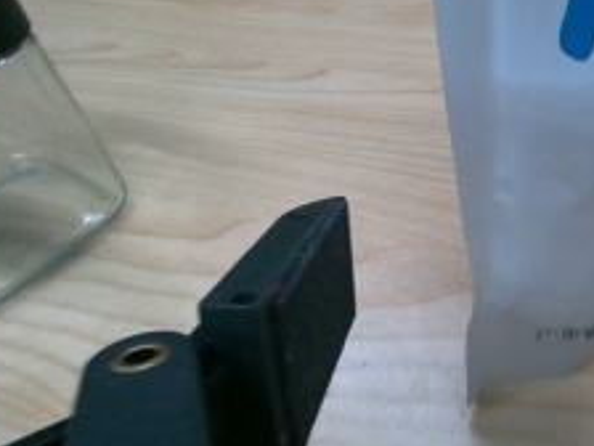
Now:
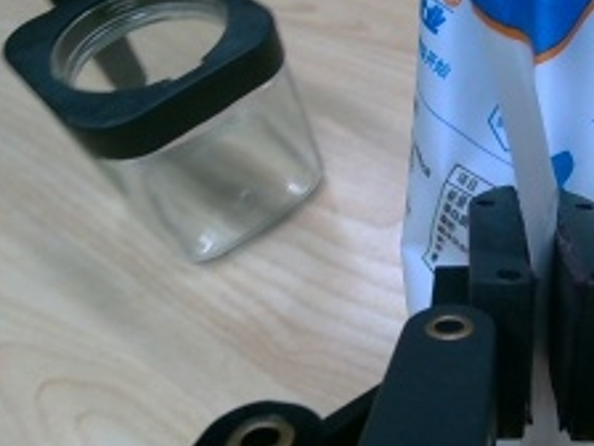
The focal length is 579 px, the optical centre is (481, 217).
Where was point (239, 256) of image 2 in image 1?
[13, 307]
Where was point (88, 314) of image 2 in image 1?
out of view
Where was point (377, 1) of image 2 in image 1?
[190, 30]
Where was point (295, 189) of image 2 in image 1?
[90, 220]
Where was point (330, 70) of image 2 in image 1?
[135, 98]
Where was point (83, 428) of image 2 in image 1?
out of view
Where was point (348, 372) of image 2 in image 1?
hidden
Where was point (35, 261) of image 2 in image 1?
out of view
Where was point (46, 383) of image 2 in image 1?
out of view
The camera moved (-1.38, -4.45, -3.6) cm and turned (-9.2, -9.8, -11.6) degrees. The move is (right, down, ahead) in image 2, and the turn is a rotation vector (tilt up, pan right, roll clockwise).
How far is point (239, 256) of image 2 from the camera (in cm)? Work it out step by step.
Match in image 1: (13, 307)
Lens distortion: small
Without the rotation = (13, 307) rotated by (9.2, 9.8, 11.6) degrees = (159, 133)
Parallax in y = 133 - 256 = -123 px
Pixels from centre = 133 - 217 = -84 px
Depth = (focal length * move down - pixels from centre * move ahead) / parallax = (579 * (-4.45) - (-84) * (-3.6)) / (-123) = (-2576.55 - 302.4) / (-123) = -2878.95 / (-123) = 23.4 cm
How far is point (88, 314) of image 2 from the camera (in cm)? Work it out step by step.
Match in image 1: out of view, so can't triangulate
Depth by eye ≈ 22.2 cm
